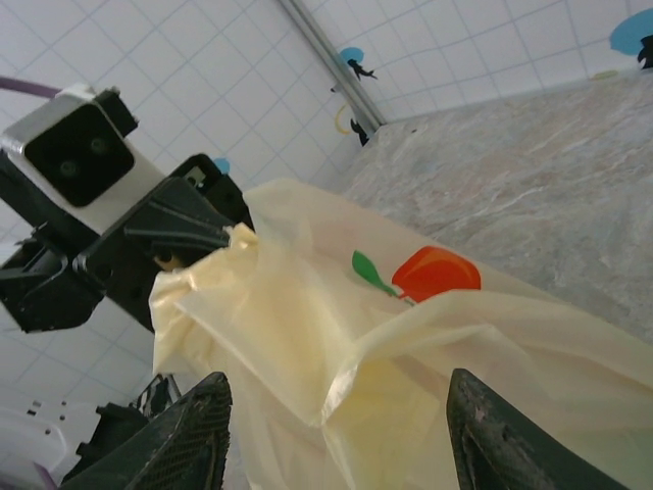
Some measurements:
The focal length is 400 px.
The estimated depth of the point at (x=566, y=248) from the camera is 397 mm.
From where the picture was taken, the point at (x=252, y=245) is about 175 mm away.
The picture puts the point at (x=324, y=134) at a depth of 939 mm.
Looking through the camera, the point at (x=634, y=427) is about 267 mm away.
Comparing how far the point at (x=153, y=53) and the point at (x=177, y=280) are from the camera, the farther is the point at (x=153, y=53).
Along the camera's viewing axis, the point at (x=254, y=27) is 819 mm out.
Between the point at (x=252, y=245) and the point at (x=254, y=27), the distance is 797 mm.
